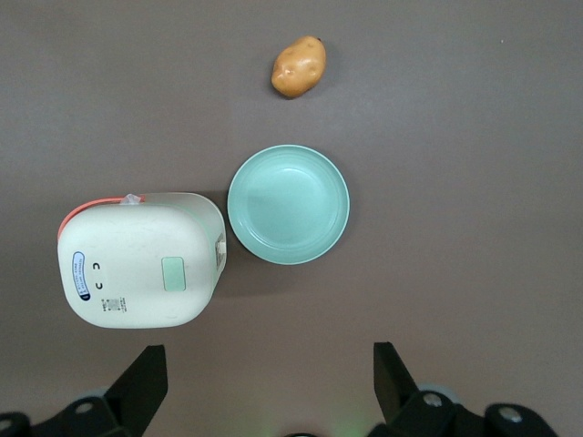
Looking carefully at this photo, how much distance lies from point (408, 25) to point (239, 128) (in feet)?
1.021

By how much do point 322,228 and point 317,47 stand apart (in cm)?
28.1

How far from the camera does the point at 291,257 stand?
1.970 ft

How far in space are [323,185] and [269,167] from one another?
0.311ft

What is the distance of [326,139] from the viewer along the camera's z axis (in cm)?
57.8

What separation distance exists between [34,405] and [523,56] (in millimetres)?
1079

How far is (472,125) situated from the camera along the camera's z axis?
1.884 ft

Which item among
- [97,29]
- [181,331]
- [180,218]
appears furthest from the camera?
[181,331]

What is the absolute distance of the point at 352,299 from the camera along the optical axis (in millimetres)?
638

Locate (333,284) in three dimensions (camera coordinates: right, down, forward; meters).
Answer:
(0.069, 0.117, 0.631)

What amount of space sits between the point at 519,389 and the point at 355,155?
56.3 cm

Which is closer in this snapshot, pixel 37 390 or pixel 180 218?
pixel 180 218

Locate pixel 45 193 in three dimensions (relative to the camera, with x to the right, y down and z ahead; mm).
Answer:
(-427, -44, 593)

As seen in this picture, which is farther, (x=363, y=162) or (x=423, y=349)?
(x=423, y=349)

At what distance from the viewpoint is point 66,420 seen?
9.0cm

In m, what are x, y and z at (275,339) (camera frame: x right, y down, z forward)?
(-0.037, 0.224, 0.653)

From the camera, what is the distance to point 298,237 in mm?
603

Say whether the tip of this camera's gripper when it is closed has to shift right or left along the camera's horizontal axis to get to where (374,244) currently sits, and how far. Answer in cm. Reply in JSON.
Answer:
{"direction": "right", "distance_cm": 14.9}

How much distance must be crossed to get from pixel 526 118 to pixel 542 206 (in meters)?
0.154

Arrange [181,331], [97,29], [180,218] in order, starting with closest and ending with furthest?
[180,218] < [97,29] < [181,331]

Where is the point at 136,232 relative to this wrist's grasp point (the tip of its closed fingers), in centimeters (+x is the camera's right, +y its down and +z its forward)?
(-18.1, -3.7, 26.4)

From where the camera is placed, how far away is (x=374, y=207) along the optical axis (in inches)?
23.68

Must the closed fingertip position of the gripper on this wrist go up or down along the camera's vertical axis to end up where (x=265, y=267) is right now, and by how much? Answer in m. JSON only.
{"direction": "down", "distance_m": 0.032}

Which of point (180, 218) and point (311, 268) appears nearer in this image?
point (180, 218)

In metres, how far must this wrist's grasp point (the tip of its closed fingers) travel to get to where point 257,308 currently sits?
0.501

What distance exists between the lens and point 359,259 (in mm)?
622

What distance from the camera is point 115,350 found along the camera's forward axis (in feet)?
2.151
